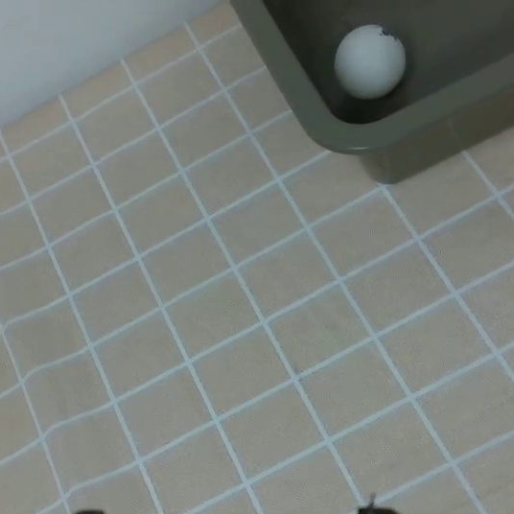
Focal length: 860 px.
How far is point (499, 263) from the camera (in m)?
0.458
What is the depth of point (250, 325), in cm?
48.3
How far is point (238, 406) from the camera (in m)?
0.467
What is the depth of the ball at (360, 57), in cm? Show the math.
Physical span ≈ 3.9 cm
Endpoints: (340, 44), (398, 82)
Span in the image = sqrt((398 - 340)^2 + (82 - 44)^2) = 69 px
Distance from the camera = focal length * physical span / span in the image = 860 * 3.9 / 69 = 48.6 cm
